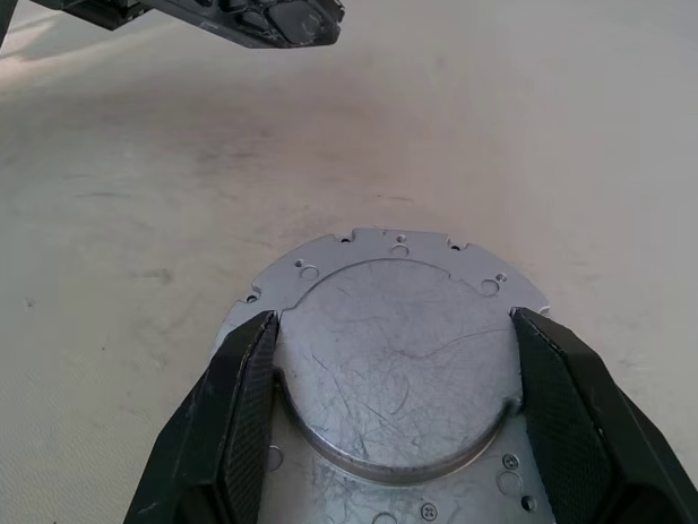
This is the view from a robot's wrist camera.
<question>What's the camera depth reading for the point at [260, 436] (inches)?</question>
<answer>Approximately 3.3 in</answer>
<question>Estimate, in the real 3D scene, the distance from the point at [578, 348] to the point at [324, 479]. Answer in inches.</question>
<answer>Approximately 2.1 in</answer>
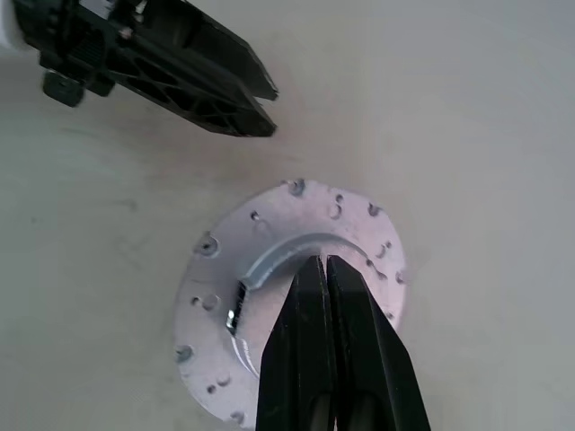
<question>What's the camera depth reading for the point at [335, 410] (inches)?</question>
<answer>Approximately 2.4 in</answer>
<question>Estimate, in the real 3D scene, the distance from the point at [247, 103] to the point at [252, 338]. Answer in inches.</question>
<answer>Approximately 4.1 in</answer>
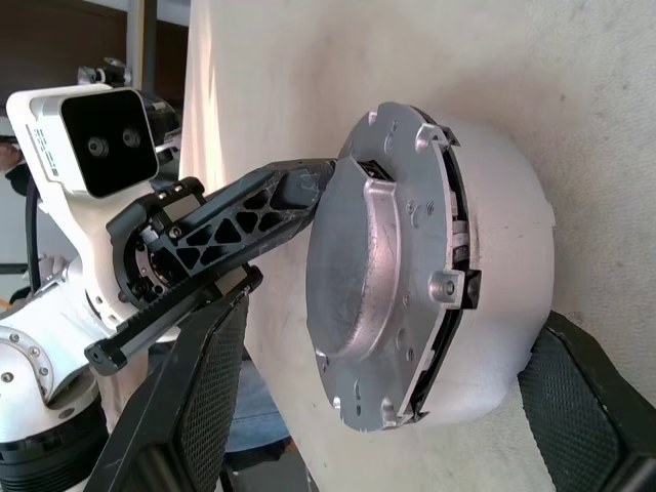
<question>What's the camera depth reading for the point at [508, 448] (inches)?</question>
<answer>Approximately 4.6 in</answer>
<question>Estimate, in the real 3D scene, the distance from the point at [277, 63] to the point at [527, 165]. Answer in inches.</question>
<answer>Approximately 8.8 in</answer>
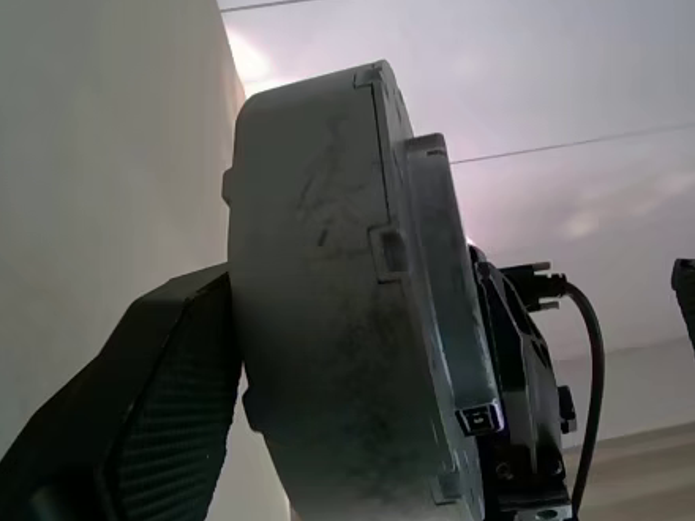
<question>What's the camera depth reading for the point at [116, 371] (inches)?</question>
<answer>Approximately 2.7 in</answer>
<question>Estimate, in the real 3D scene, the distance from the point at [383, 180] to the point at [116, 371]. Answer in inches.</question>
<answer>Approximately 1.7 in</answer>
